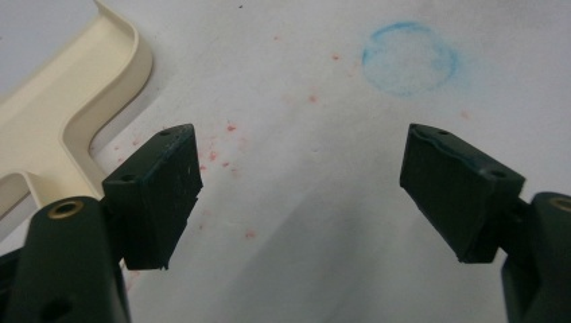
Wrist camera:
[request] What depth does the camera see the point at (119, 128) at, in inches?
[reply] About 6.9 in from the camera.
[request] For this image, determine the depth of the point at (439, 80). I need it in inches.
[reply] Depth: 5.5 in.
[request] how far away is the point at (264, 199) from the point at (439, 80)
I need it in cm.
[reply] Estimated: 10.2 cm.
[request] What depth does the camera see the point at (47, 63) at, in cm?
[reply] Looks like 21.5 cm.
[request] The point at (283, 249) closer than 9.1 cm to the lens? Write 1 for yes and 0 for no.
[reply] 0
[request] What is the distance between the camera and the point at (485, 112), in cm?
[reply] Its depth is about 12.8 cm.
